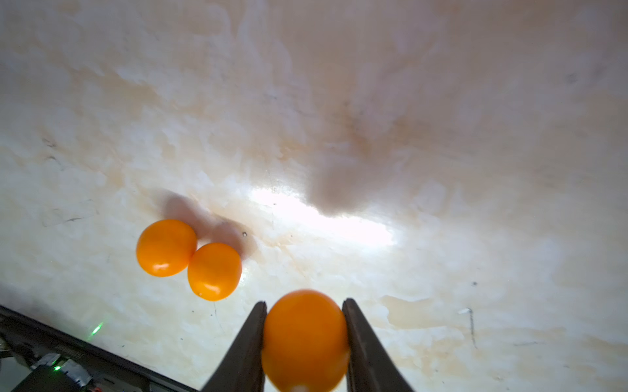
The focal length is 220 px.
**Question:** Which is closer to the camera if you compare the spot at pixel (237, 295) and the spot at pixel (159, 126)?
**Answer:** the spot at pixel (159, 126)

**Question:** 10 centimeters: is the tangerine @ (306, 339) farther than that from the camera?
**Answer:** no

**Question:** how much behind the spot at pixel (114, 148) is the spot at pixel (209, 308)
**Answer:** about 4.7 centimeters

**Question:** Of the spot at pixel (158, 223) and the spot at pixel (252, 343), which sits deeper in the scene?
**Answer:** the spot at pixel (158, 223)

